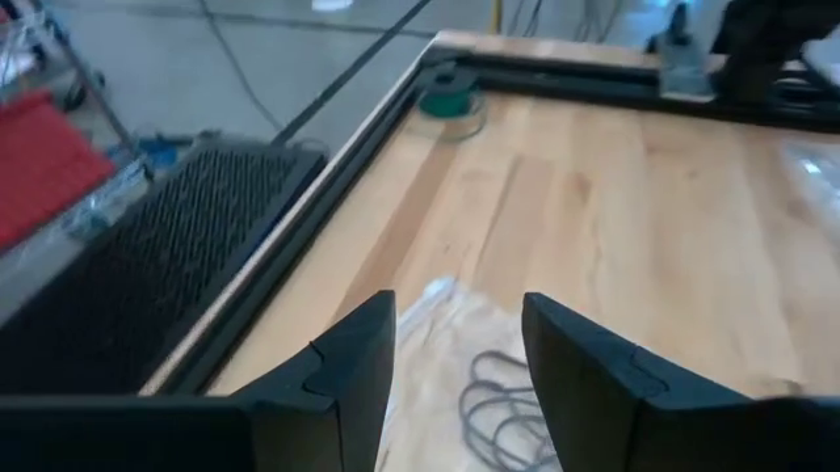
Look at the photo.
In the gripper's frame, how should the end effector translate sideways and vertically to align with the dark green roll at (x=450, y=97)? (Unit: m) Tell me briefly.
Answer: You'd move 0.019 metres to the right and 0.043 metres up.
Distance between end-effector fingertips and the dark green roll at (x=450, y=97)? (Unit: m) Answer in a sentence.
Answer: The gap between the jaw tips and the dark green roll at (x=450, y=97) is about 0.418 metres.
